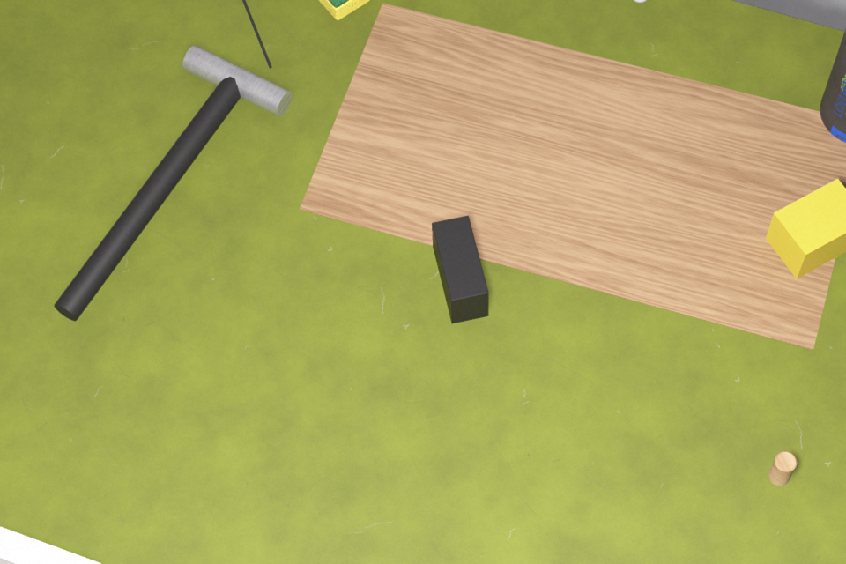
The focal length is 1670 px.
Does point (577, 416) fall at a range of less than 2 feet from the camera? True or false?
false
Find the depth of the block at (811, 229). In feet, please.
4.9 feet
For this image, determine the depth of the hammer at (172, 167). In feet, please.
5.2 feet
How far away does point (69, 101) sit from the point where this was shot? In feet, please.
5.4 feet
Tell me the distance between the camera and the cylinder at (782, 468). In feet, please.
4.6 feet
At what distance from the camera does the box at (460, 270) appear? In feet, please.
4.9 feet
